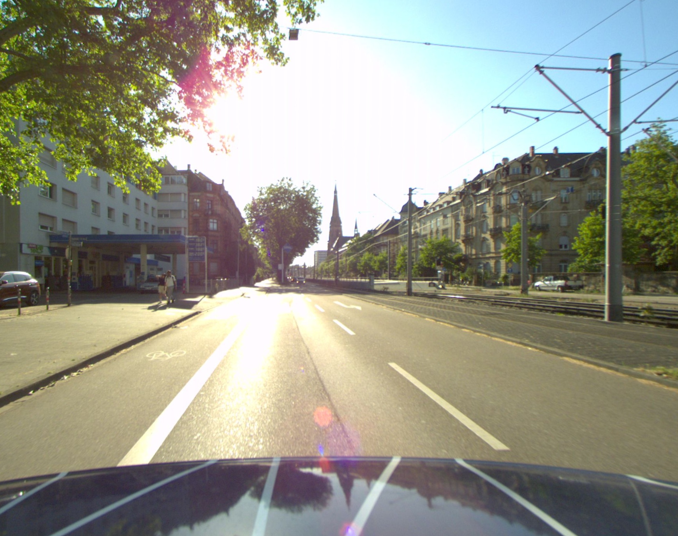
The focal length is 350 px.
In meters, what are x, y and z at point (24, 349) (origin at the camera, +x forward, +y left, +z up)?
(6.44, 6.73, -1.74)

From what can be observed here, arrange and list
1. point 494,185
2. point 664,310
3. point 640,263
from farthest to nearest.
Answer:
point 494,185 → point 640,263 → point 664,310

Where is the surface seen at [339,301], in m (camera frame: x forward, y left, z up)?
(20.64, 0.18, -1.91)

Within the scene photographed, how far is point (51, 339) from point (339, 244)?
4872 centimetres

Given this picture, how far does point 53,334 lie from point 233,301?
46.1ft

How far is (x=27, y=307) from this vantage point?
47.6ft

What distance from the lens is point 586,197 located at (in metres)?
62.0

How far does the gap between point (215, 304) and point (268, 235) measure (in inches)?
2284

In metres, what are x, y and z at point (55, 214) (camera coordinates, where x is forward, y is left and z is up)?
(26.77, 24.48, 4.68)

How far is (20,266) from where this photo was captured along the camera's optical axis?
22696 millimetres

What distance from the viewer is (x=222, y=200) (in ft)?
208

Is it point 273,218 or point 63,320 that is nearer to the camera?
point 63,320

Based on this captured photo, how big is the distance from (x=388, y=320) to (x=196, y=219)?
169 feet

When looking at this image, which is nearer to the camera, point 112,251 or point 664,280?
point 664,280

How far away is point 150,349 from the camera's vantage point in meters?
7.76

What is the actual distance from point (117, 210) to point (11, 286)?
29413 millimetres

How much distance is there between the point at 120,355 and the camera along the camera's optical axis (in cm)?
700

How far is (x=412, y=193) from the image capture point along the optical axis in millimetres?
26167

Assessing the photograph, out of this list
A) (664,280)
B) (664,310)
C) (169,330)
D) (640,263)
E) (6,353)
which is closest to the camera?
(6,353)

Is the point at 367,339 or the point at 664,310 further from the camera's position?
the point at 664,310

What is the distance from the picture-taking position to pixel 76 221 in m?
30.1

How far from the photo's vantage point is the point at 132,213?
43.1 m

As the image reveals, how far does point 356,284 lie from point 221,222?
31793 millimetres
